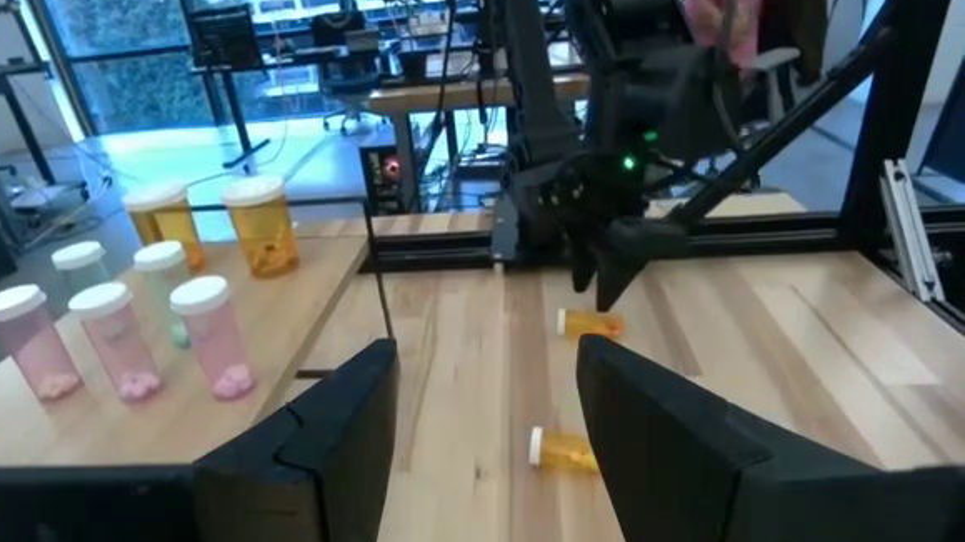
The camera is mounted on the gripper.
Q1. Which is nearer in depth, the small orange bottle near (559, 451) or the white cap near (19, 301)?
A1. white cap

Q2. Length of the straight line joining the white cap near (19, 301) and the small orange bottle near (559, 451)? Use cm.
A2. 34.5

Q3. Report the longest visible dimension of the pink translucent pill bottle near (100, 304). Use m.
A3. 0.064

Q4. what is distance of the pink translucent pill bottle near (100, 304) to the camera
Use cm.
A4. 25.8

